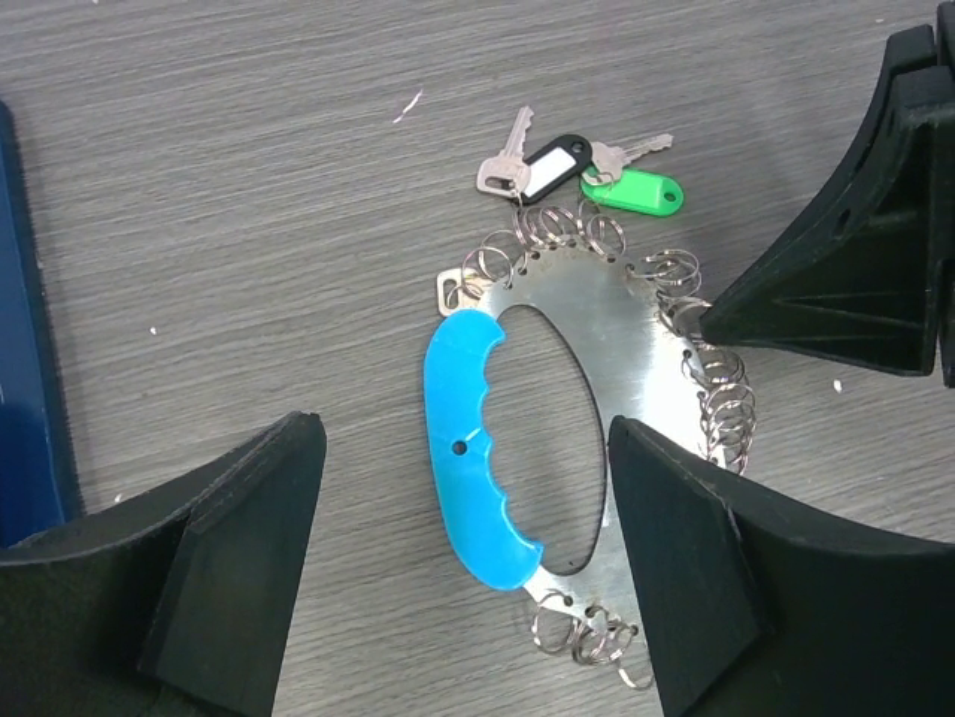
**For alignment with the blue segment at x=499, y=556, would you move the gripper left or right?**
Right

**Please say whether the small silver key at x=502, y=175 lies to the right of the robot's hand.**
Yes

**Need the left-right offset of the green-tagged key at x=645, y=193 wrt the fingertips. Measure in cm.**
8 centimeters to the right

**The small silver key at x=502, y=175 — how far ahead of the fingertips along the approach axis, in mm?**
164 millimeters

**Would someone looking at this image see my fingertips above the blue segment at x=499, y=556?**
Yes

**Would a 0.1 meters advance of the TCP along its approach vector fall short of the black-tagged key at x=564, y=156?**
Yes

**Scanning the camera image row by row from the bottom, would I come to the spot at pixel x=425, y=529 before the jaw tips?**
Yes

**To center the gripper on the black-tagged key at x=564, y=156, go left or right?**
Right

